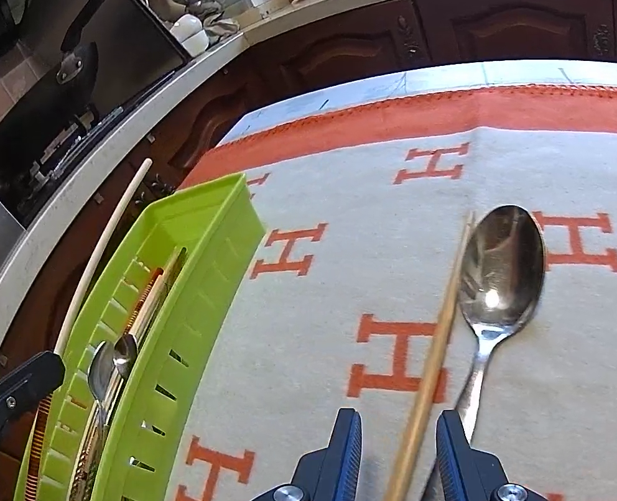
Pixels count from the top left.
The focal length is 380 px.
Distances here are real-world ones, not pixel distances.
[request] distance from pixel <162, 407> to pixel <334, 251>?
[reply] Approx. 134 millimetres
[request] Work out how far pixel <334, 251> is from the camera's viewpoint.
[reply] Approx. 231 millimetres
[request] Compare the depth of pixel <392, 461> and pixel <288, 418>; which is closer to the camera?
[reply] Pixel <392, 461>
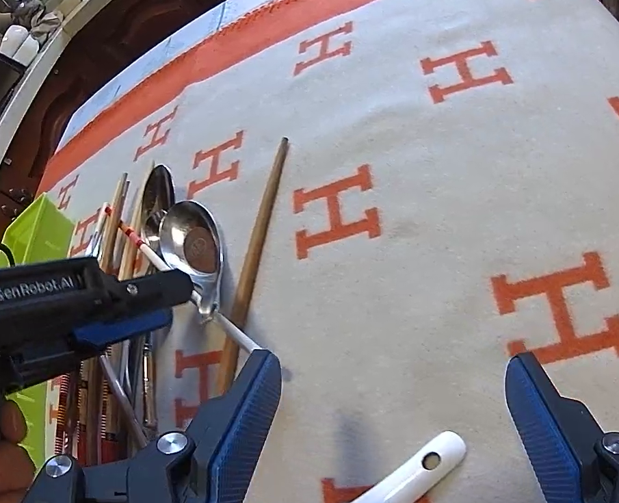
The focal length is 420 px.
[request] distance from pixel <282, 315> to pixel <390, 456>?
[reply] Approx. 85 millimetres
[request] Work out how far pixel <390, 456> is from the camera's viewpoint.
[reply] Approx. 148 millimetres
[request] Compare the depth of pixel <59, 97> and pixel <215, 219>; which is closer to the camera?
[reply] Pixel <215, 219>
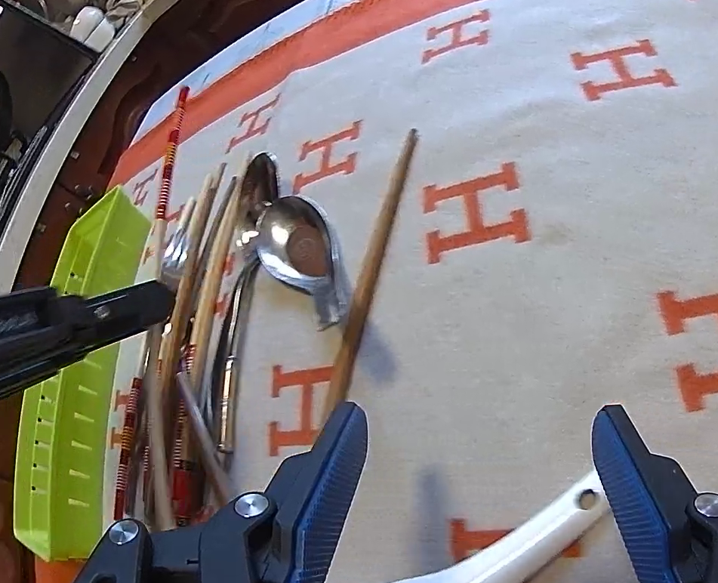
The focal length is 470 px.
[request] distance from pixel <377, 568> to pixel <404, 430>?
[reply] Approx. 56 millimetres
[request] Work out how far pixel <334, 261> is from the camera's viewpoint.
[reply] Approx. 223 millimetres
[request] Compare the depth of pixel <496, 151> and pixel <377, 568>; which is closer to the camera?
[reply] Pixel <377, 568>
